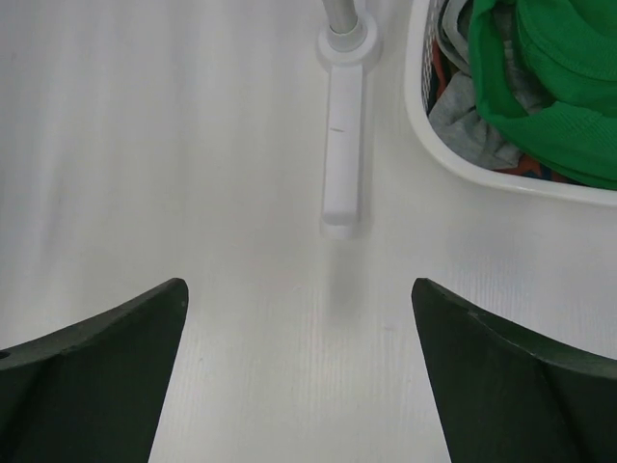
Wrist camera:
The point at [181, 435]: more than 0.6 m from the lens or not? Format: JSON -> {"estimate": false}
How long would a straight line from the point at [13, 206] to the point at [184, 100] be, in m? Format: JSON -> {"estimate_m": 0.231}
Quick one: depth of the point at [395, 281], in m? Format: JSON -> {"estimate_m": 0.330}
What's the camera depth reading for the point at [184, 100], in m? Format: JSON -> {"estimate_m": 0.395}
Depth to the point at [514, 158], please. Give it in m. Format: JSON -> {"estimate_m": 0.277}
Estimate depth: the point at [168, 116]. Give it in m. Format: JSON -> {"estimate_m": 0.396}
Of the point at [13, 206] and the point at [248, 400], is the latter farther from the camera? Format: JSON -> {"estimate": false}
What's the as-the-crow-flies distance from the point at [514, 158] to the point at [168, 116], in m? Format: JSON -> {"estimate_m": 0.330}
